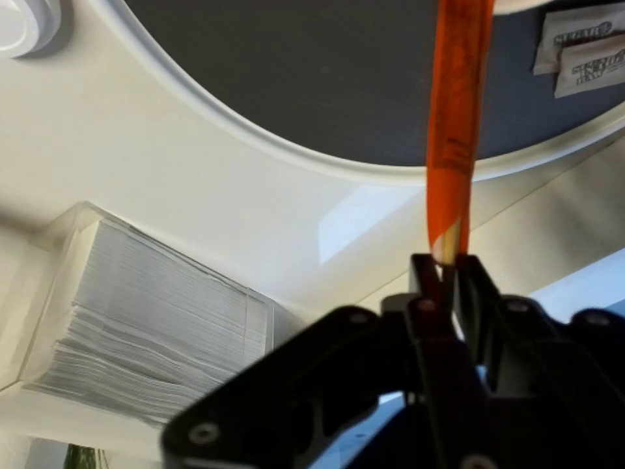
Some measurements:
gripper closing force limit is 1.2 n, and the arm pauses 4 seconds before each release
<question>Between the thin wooden stick at 450,241 and the napkin box at 152,319, what's the distance, in metres?</question>
<answer>~0.403 meters</answer>
<question>Estimate how far from the lens the napkin box at 152,319 is. Give it in metres.</question>
<answer>~0.490 meters</answer>
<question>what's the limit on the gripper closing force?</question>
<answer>1.2 n</answer>
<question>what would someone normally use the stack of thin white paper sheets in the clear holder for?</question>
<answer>wiping hands or mouth</answer>
<question>Camera-to-thin wooden stick at 450,241 range, in metres?</question>
<answer>~0.150 meters</answer>
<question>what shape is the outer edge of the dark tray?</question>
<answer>round</answer>
<question>ok so the surface at 258,152 and the surface at 194,383, which one is further away from the camera in this shot</question>
<answer>the surface at 194,383</answer>
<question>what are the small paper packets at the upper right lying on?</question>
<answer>the dark tray with a white rim</answer>
